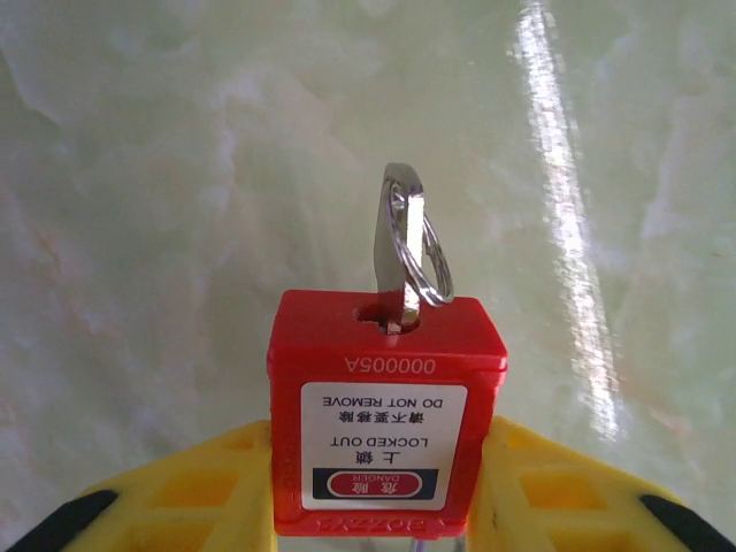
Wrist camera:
Could you tell me whether the white label would fit into a gap 1.3 centimetres wide? Return JSON.
=> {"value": false}
Estimate depth: the red lockout padlock. Give it in centimetres. Return JSON.
=> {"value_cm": 7.4}
